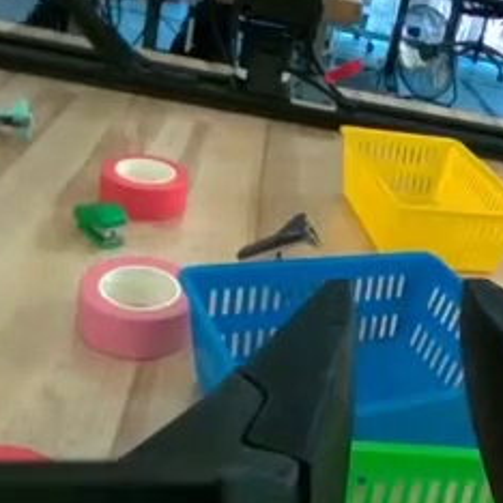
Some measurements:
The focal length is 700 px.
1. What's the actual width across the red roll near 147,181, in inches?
2.4
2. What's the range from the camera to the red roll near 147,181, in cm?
49.1
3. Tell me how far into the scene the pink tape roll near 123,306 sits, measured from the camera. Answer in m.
0.354
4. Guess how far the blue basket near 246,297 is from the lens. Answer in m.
0.355
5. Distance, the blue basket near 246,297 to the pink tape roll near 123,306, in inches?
2.4
